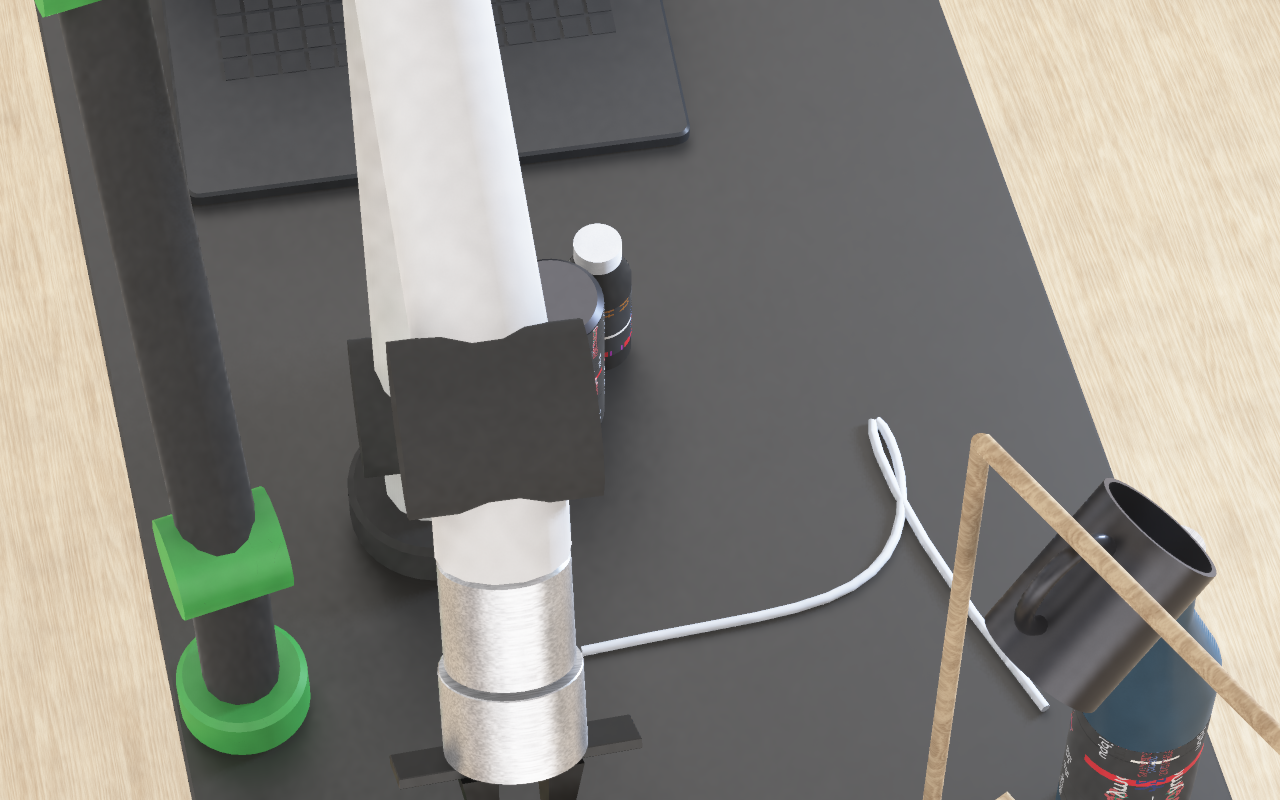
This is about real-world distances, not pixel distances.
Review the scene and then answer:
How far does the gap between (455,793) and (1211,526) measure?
1371 mm

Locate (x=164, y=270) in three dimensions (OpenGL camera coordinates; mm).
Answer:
(-248, 68, -2049)

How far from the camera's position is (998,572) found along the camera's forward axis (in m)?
2.408

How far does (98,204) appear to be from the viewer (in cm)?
256.5

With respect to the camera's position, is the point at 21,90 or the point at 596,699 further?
the point at 21,90

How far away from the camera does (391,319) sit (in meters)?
2.219

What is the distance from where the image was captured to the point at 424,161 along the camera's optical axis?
182.4 centimetres

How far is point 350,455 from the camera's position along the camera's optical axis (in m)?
2.454

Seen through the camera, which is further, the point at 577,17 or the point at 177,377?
the point at 577,17

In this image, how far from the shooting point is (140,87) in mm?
1974

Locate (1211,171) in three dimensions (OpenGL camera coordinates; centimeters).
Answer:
(54.8, 21.9, -376.3)

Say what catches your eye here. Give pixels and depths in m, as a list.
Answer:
- mug [1084,612]: 1.902 m

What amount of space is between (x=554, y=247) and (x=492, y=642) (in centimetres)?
75.0

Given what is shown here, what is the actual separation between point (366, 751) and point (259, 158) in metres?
0.446

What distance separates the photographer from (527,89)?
8.550 feet

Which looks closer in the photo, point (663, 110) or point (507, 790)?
point (507, 790)

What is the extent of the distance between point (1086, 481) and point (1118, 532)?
55.3 centimetres

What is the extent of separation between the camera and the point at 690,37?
2648 mm
